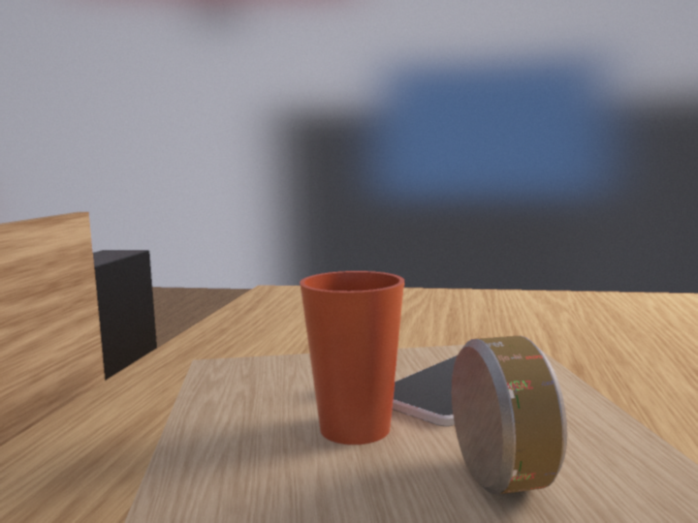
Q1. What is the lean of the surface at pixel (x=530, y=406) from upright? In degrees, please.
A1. 28

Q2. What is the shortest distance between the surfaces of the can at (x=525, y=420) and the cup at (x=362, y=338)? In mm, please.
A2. 43

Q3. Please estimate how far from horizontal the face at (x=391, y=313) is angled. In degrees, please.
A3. 84

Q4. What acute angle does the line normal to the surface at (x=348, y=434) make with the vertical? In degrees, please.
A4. 84

